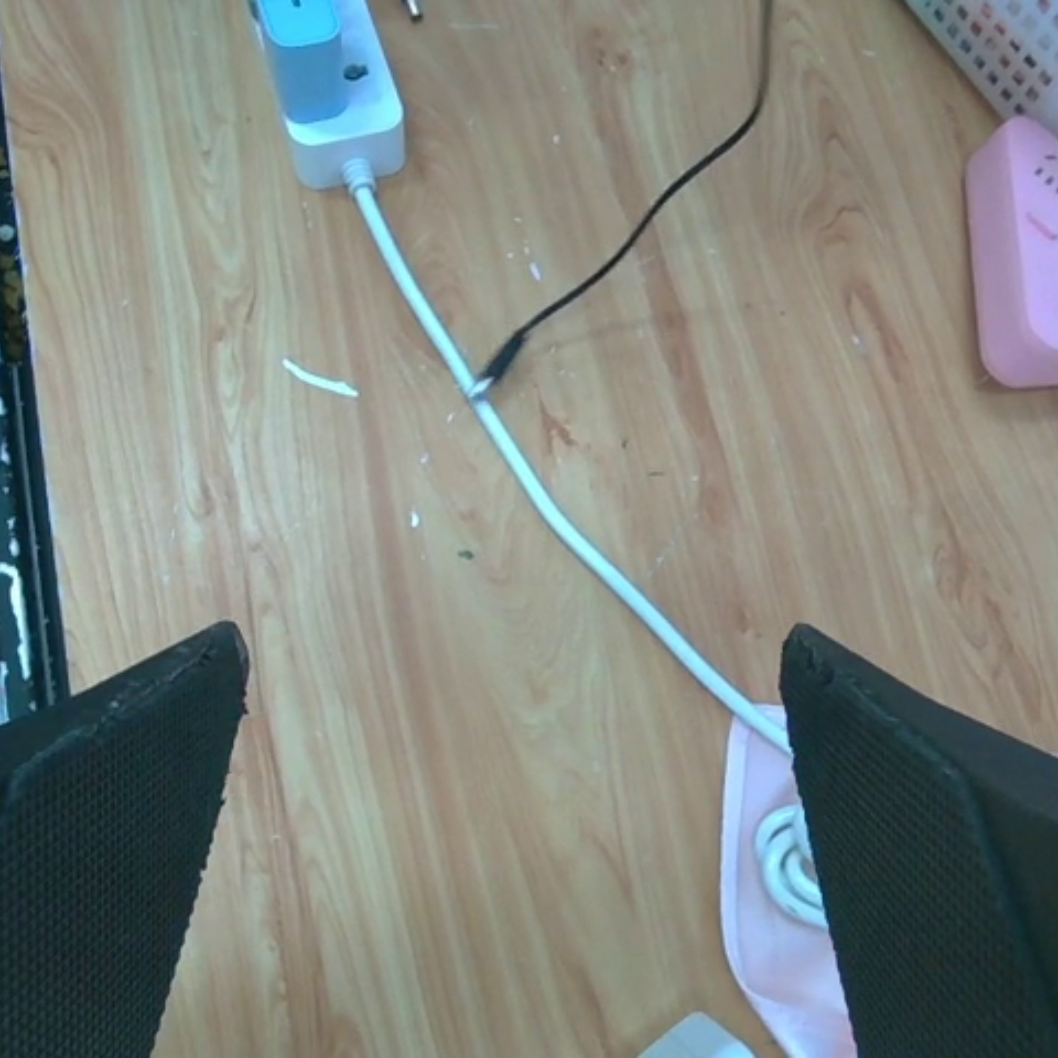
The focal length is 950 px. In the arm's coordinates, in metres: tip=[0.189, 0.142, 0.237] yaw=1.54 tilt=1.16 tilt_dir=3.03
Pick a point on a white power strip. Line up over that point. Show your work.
White power strip: pixel (353, 137)
Spot straight below the gripper: (428, 736)
Offset right in the picture ≈ -0.042 m
Offset up in the picture ≈ 0.240 m
Picture right, in the arm's axes = (cos(yaw), sin(yaw)) = (cos(1.54), sin(1.54)) = (0.031, 1.000)
Picture up, in the arm's axes = (-sin(yaw), cos(yaw)) = (-1.000, 0.031)
Move = offset right × picture right + offset up × picture up = -0.042 × (0.031, 1.000) + 0.240 × (-1.000, 0.031) = (-0.241, -0.035) m
Goal = tip + move = (0.189, 0.142) + (-0.241, -0.035) = (-0.052, 0.107) m
Length of the move = √((-0.241)² + (-0.035)²) = 0.244 m
Lined up already (within 0.02 m)? 0.244 ≥ 0.02, so no
